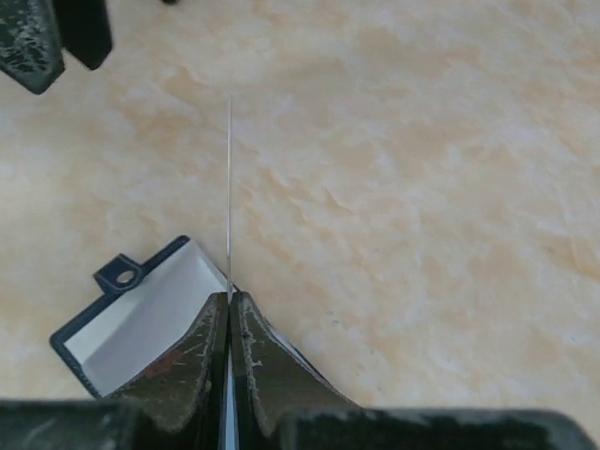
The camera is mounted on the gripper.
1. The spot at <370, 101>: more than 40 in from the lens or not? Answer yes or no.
no
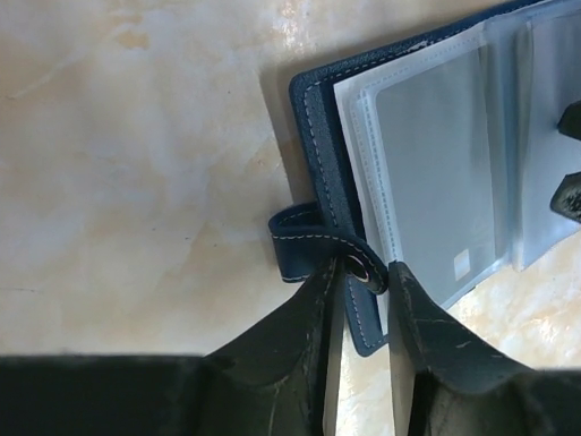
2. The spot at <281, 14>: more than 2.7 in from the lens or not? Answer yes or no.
yes
